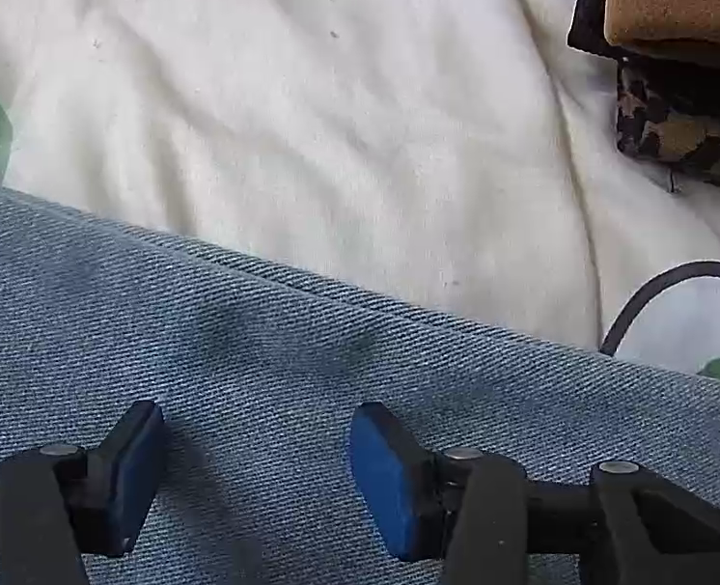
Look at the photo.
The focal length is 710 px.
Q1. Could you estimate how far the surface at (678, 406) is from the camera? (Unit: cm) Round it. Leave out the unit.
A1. 16

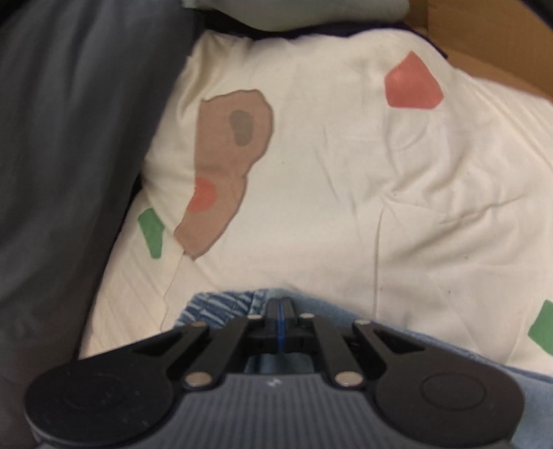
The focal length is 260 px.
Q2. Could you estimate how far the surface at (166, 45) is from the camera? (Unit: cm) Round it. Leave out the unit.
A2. 18

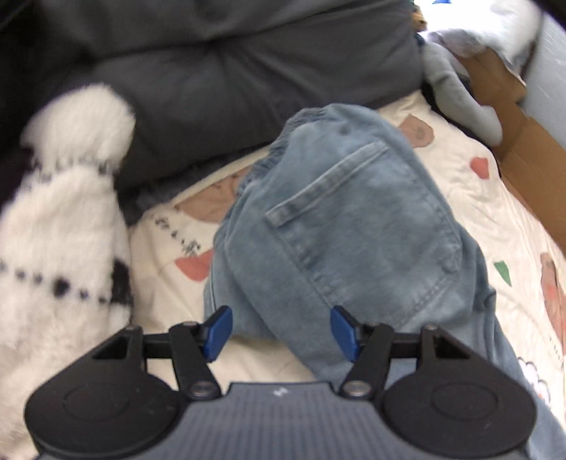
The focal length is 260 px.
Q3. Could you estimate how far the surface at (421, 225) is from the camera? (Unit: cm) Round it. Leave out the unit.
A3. 22

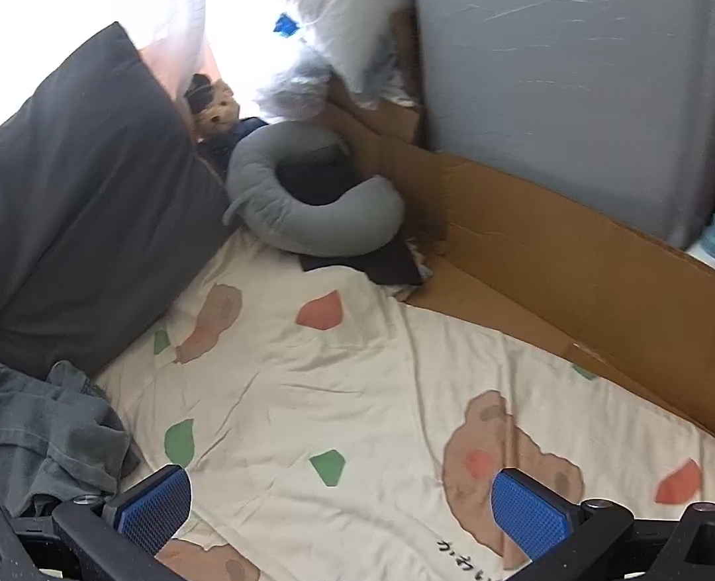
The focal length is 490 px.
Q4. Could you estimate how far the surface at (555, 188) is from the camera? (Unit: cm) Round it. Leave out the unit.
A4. 67

